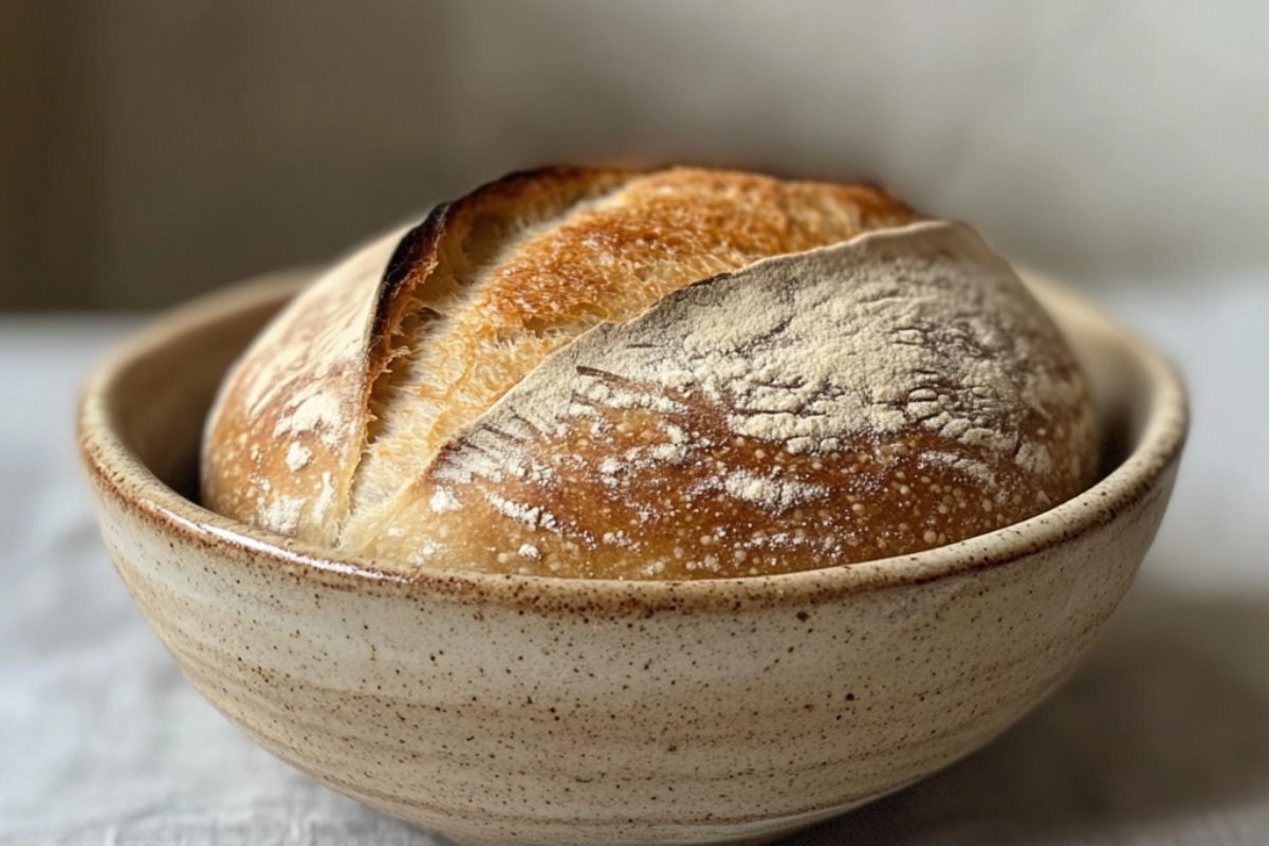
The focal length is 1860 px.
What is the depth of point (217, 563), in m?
0.392
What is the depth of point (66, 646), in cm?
56.6
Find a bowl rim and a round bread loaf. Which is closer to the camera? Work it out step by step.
Bowl rim: pixel (582, 590), depth ≈ 36.9 cm
Round bread loaf: pixel (653, 385), depth ≈ 40.9 cm
Depths: 36.9 < 40.9
Answer: bowl rim
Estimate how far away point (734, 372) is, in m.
0.414
